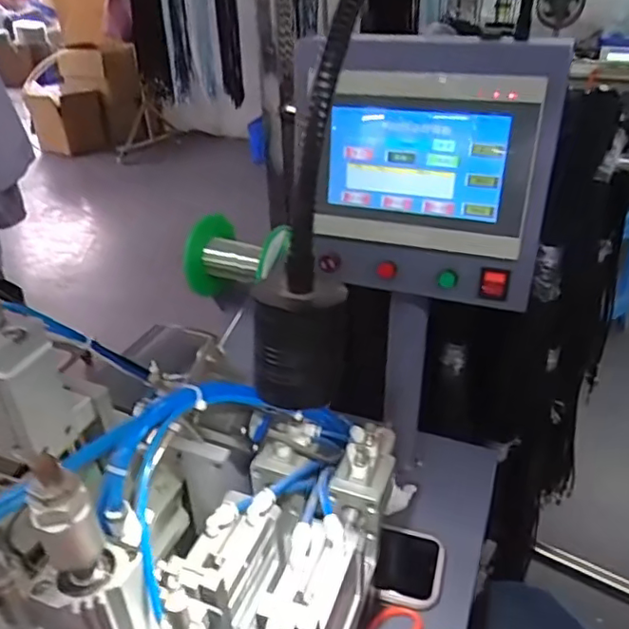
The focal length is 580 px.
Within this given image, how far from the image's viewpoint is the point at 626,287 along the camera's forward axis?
208.2 cm

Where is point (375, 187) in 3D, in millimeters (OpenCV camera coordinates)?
(55, -113, 510)

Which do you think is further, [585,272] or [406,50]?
[585,272]

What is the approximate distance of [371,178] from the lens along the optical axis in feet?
1.666

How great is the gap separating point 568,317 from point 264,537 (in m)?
0.593

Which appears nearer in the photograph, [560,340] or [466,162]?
[466,162]

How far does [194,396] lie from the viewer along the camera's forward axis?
0.344m

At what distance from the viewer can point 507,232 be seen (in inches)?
18.88

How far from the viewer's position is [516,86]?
44.2 centimetres

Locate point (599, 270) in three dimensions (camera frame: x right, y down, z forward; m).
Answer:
(0.403, -0.063, 0.806)

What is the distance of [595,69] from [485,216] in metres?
1.784

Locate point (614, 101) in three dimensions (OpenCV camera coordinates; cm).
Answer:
(31.9, -22.7, 60.4)

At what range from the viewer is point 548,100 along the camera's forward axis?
439 mm

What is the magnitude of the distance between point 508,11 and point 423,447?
1971mm

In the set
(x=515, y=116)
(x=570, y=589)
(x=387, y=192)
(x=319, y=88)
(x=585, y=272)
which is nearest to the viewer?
(x=319, y=88)

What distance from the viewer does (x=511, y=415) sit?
0.901 meters

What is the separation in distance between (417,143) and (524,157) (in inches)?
3.41

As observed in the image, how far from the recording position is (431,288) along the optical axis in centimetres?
53.2

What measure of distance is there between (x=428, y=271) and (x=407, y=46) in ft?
0.622

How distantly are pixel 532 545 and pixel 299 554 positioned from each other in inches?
28.21

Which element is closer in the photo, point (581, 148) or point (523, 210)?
point (523, 210)

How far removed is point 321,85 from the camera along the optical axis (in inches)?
11.33

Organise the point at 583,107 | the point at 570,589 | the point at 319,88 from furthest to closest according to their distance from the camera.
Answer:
the point at 570,589 > the point at 583,107 > the point at 319,88
